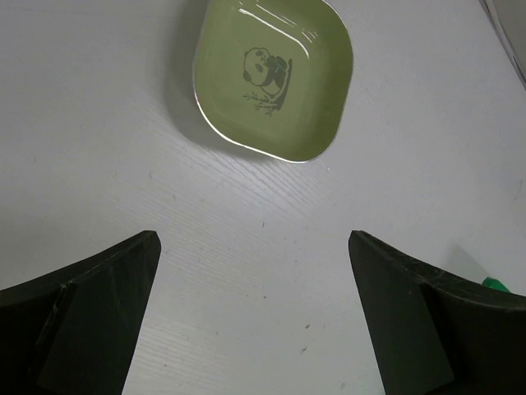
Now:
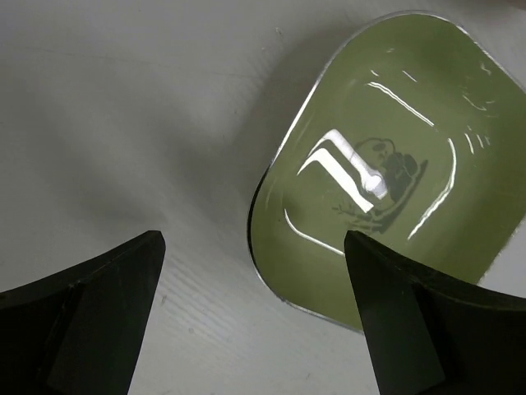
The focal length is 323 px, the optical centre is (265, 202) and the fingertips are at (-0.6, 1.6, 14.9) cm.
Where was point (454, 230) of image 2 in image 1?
[321, 100]
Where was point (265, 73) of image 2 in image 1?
[177, 13]
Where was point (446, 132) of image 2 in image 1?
[294, 36]
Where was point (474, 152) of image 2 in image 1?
[312, 42]
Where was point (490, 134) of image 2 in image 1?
[315, 29]
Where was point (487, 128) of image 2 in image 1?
[312, 26]
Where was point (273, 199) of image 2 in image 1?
[204, 93]
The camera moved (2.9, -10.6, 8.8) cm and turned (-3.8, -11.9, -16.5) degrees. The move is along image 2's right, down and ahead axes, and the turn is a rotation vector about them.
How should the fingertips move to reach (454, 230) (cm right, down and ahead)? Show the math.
Same point in image 1: (321, 100)
Lens distortion: small
Without the rotation = (321, 100) rotated by (3.8, 11.9, 16.5) degrees = (428, 100)
Parallax in y = 100 - 230 = -130 px
Pixels from centre = 100 - 202 = -102 px
Depth = (focal length × move down - pixels from centre × move ahead) / parallax = (323 × (-10.6) - (-102) × 8.8) / (-130) = (-3423.8 - (-897.6)) / (-130) = -2526.2 / (-130) = 19.4 cm
Right of the camera = (x - centre x) × depth / focal length = (454 - 265) × 19.4 / 323 = 11.4 cm
Down from the camera = (y - centre y) × depth / focal length = (230 - 202) × 19.4 / 323 = 1.7 cm
Offset = (right, down, depth) - fingertips = (11.4, 1.7, 19.4) - (-0.6, 1.6, 14.9) = (12.0, 0.1, 4.5) cm
Would the fingertips close on that exact spot? no
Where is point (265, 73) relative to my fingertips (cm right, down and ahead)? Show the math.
Same point in image 1: (177, 13)
Lens distortion: small
Without the rotation = (177, 13) rotated by (3.8, 11.9, 16.5) degrees = (304, -21)
Parallax in y = -21 - 73 = -94 px
Pixels from centre = -21 - 202 = -223 px
Depth = (focal length × move down - pixels from centre × move ahead) / parallax = (323 × (-10.6) - (-223) × 8.8) / (-94) = (-3423.8 - (-1962.4)) / (-94) = -1461.4 / (-94) = 15.5 cm
Right of the camera = (x - centre x) × depth / focal length = (265 - 265) × 15.5 / 323 = 0.0 cm
Down from the camera = (y - centre y) × depth / focal length = (73 - 202) × 15.5 / 323 = -6.2 cm
Offset = (right, down, depth) - fingertips = (0.0, -6.2, 15.5) - (-0.6, 1.6, 14.9) = (0.6, -7.8, 0.6) cm
Would the fingertips close on that exact spot? no
